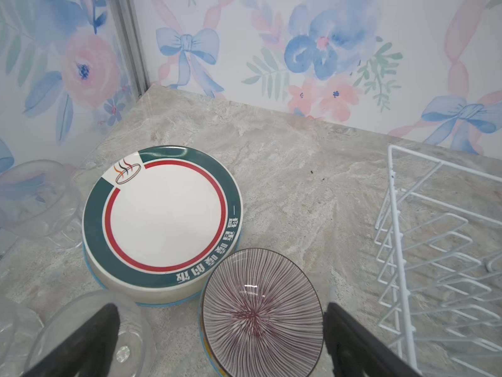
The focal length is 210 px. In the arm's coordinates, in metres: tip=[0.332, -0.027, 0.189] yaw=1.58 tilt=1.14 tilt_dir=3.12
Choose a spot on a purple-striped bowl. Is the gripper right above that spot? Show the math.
Purple-striped bowl: pixel (260, 304)
Going straight down, the gripper lands at: (212, 344)
Gap right in the picture ≈ 0.057 m
Gap up in the picture ≈ 0.039 m
Picture right, in the arm's axes = (cos(yaw), sin(yaw)) = (cos(1.58), sin(1.58)) = (-0.009, 1.000)
Picture up, in the arm's axes = (-sin(yaw), cos(yaw)) = (-1.000, -0.009)
Move = gap right · picture right + gap up · picture up = 0.057 · (-0.009, 1.000) + 0.039 · (-1.000, -0.009) = (-0.040, 0.057) m
Goal = tip + move = (0.332, -0.027) + (-0.040, 0.057) = (0.292, 0.030) m
Distance to move = √((-0.040)² + 0.057²) = 0.070 m
Lined up (within 0.02 m)? 0.070 ≥ 0.02, so no
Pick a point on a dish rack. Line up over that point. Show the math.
Dish rack: pixel (453, 276)
Going straight down, the gripper lands at: (212, 344)
Gap right in the picture ≈ 0.340 m
Gap up in the picture ≈ 0.077 m
Picture right, in the arm's axes = (cos(yaw), sin(yaw)) = (cos(1.58), sin(1.58)) = (-0.009, 1.000)
Picture up, in the arm's axes = (-sin(yaw), cos(yaw)) = (-1.000, -0.009)
Move = gap right · picture right + gap up · picture up = 0.340 · (-0.009, 1.000) + 0.077 · (-1.000, -0.009) = (-0.080, 0.339) m
Goal = tip + move = (0.332, -0.027) + (-0.080, 0.339) = (0.252, 0.312) m
Distance to move = √((-0.080)² + 0.339²) = 0.348 m
Lined up before the move (within 0.02 m)? 0.348 ≥ 0.02, so no
